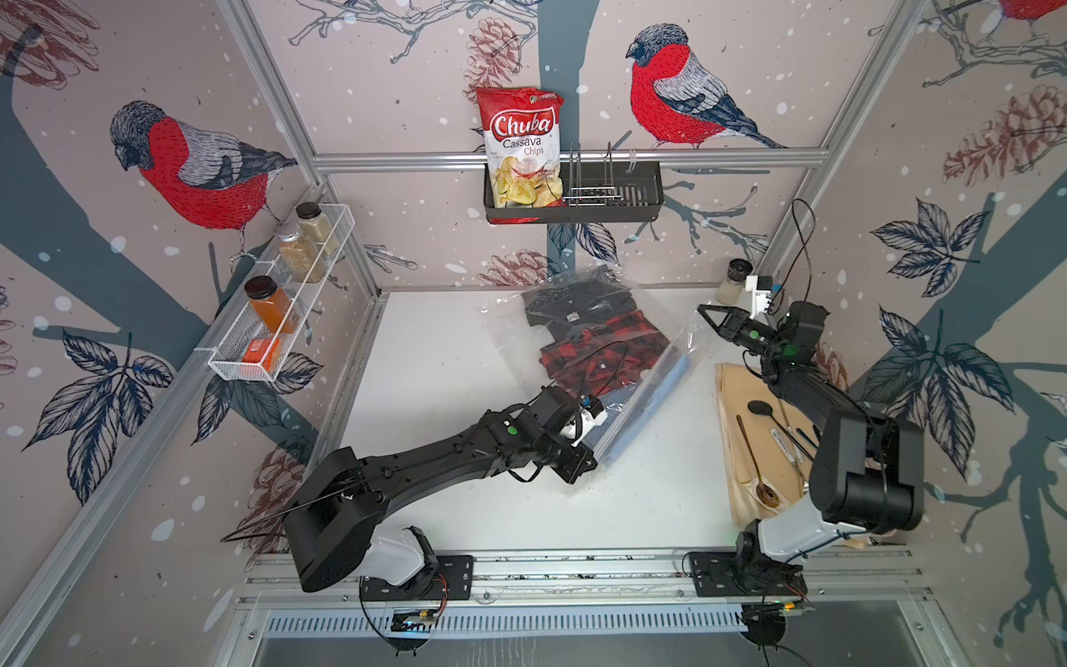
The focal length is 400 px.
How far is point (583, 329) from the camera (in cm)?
111.0
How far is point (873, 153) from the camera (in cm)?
83.5
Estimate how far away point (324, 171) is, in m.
0.959
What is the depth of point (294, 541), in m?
0.436
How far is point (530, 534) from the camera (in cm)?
82.7
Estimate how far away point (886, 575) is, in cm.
76.0
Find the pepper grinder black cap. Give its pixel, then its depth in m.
(738, 270), 1.123 m
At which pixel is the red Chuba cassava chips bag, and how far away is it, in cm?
(521, 127), 83.0 cm
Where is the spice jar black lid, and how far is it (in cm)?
(307, 210), 81.5 cm
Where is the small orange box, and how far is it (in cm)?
(258, 351), 67.9 cm
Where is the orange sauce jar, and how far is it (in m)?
(268, 300), 0.672 m
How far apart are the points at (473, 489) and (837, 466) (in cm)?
65.9
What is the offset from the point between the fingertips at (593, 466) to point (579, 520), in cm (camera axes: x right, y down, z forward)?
-2.3, 12.7, 4.4
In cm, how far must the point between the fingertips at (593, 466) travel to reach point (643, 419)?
14.2
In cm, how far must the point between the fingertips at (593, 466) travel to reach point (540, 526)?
17.3
